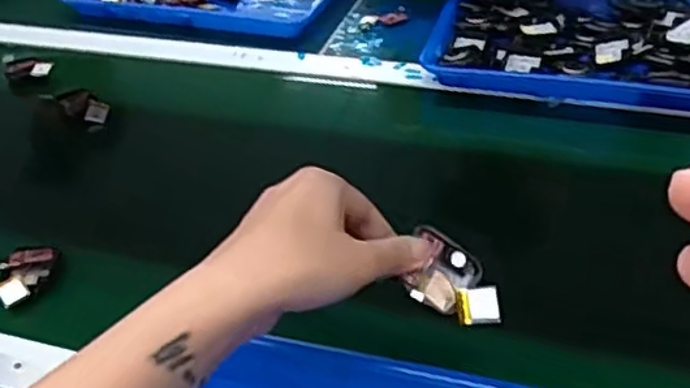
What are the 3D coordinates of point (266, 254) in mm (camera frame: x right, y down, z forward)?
(-34, 26, 329)

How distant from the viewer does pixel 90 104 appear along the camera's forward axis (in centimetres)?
74.1

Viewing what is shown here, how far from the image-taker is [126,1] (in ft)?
3.075

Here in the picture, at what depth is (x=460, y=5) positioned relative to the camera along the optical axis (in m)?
0.840

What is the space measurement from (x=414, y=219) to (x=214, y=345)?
0.575 m

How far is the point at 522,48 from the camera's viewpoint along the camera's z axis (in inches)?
31.10

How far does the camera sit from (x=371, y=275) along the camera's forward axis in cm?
36.6

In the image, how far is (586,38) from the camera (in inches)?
31.36

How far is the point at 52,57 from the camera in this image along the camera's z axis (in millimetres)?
1252

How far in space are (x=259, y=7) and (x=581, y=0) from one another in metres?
0.372

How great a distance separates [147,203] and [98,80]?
0.974 ft

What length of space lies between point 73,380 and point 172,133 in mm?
1308

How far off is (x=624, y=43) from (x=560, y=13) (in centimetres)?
9.1

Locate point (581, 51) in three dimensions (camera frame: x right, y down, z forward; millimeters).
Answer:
(232, -140, 775)

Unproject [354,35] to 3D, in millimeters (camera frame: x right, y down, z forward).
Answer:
(10, -176, 862)

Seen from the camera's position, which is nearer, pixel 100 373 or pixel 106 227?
pixel 100 373

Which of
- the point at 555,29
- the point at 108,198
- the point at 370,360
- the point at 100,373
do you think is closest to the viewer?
the point at 100,373

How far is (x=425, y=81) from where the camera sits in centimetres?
77.0

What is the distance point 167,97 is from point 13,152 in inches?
12.35

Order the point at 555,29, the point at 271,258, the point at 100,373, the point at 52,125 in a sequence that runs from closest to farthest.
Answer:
the point at 100,373, the point at 271,258, the point at 555,29, the point at 52,125

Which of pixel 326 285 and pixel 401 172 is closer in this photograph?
pixel 326 285

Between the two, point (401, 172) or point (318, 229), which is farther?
point (401, 172)

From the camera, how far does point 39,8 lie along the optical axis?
131.4cm
